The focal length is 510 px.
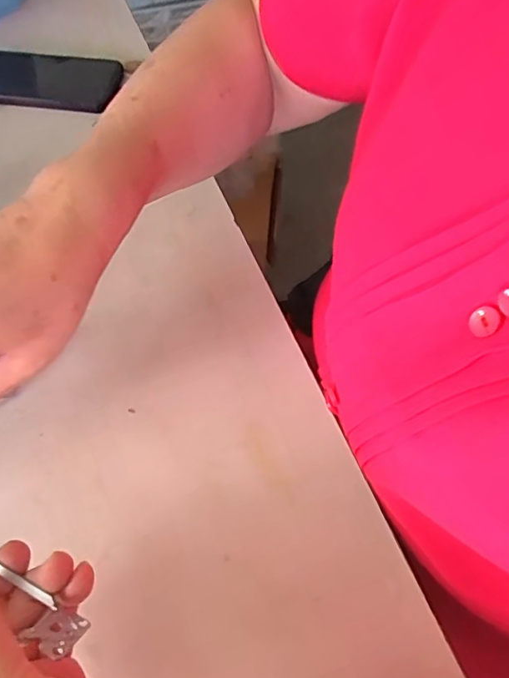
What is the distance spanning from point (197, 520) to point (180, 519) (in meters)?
0.011

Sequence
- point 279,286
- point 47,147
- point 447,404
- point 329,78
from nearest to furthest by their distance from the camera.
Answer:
point 447,404, point 329,78, point 47,147, point 279,286

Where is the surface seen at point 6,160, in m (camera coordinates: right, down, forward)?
(-0.243, -0.172, 0.485)

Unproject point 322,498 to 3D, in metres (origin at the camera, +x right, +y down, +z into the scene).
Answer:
(0.041, 0.101, 0.317)

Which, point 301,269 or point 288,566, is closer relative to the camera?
point 288,566

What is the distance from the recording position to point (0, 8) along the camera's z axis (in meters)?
0.613

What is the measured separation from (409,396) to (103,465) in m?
0.200

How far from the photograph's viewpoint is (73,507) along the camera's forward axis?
1.004 feet

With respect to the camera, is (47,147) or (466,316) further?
(47,147)

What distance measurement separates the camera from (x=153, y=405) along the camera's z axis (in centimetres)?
34.5

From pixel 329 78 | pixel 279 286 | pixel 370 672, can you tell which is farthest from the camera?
pixel 279 286

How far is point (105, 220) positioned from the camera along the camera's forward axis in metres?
0.274

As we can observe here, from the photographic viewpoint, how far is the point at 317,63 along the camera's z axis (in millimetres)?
328

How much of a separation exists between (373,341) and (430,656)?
0.173 meters

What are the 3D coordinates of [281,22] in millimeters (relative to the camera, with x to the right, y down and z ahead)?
(14, -188, 322)

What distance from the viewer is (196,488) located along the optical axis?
12.57 inches

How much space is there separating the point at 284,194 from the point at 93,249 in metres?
1.028

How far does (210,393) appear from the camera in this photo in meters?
0.351

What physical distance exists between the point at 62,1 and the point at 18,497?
662mm

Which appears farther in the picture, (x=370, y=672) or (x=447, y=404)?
(x=370, y=672)

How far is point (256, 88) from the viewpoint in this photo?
0.363 metres

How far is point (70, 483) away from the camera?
31.3 cm

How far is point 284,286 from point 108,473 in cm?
108.2
